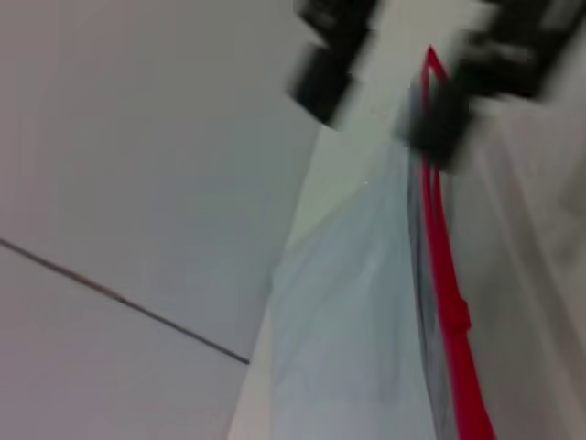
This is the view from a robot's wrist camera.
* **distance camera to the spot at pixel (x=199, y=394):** 42.4 centimeters
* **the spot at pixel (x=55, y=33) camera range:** 42.6 centimeters
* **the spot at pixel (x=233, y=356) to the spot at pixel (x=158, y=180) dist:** 15.5 centimeters
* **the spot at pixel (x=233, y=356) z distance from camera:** 45.2 centimeters
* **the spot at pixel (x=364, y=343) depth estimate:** 35.8 centimeters
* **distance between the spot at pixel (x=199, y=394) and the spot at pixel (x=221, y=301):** 7.5 centimeters
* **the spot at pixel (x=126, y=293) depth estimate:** 40.8 centimeters
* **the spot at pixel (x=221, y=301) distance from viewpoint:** 46.0 centimeters
